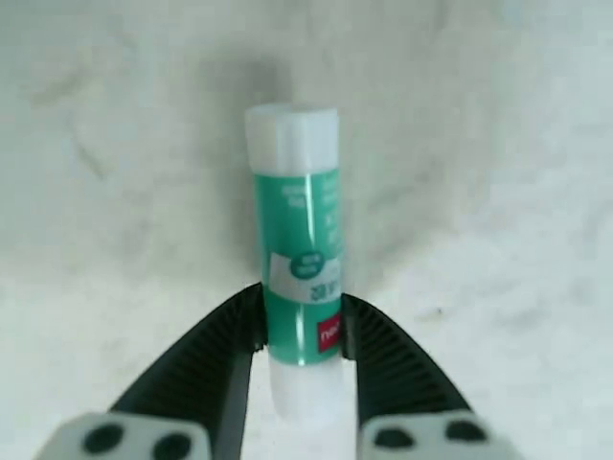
how far is it the green-and-white glue stick at [296, 212] to point [491, 103] My estimate is 59 mm.
Length of the straight line joining the white worktop at [479, 143] and point [346, 52]? They're about 43 mm apart.
Checking: how far is the green-and-white glue stick at [296, 212] from my camera right now? 103 mm.
Is the camera more than 140 mm away from point [271, 56]? No
please estimate depth for the white worktop at [479, 143] 117 mm from the camera.
If you measured straight from point [565, 141] to point [268, 319] with a ruler, what would you get? Estimated: 95 mm.
How far is point [79, 192] from where the picture was taken? The camera is 114 mm from point [79, 192].
